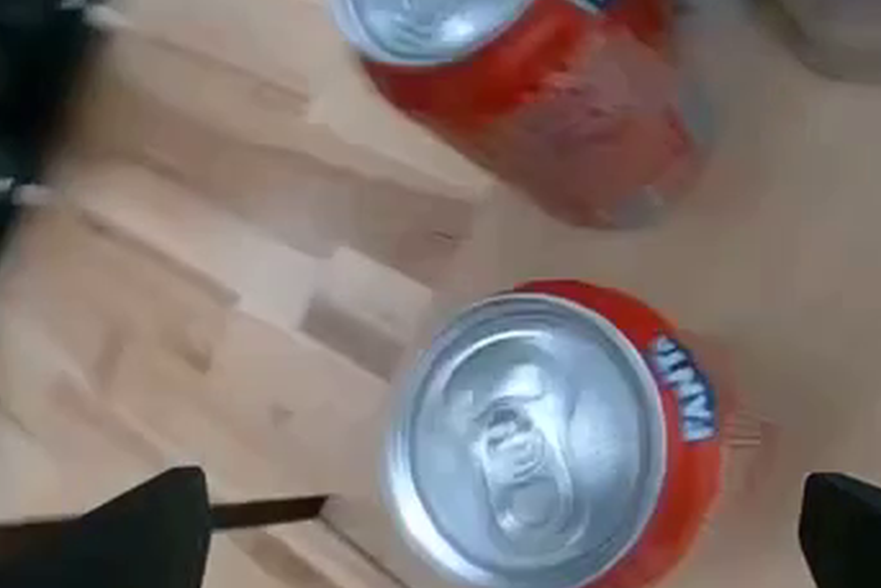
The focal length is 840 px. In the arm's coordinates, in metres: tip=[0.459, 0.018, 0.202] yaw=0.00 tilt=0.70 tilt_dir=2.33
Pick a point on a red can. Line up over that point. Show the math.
Red can: at (548, 450)
Going straight down, the gripper lands at: (628, 492)
Gap right in the picture ≈ -0.014 m
Gap up in the picture ≈ 0.007 m
Picture right, in the arm's axes = (cos(yaw), sin(yaw)) = (cos(0.00), sin(0.00)) = (1.000, 0.000)
Picture up, in the arm's axes = (-sin(yaw), cos(yaw)) = (0.000, 1.000)
Move = gap right × picture right + gap up × picture up = -0.014 × (1.000, 0.000) + 0.007 × (0.000, 1.000) = (-0.014, 0.007) m
New position = tip + move = (0.459, 0.018) + (-0.014, 0.007) = (0.445, 0.025) m
Distance to move = √((-0.014)² + 0.007²) = 0.016 m
Already lined up (within 0.02 m)? 0.016 < 0.02, so yes
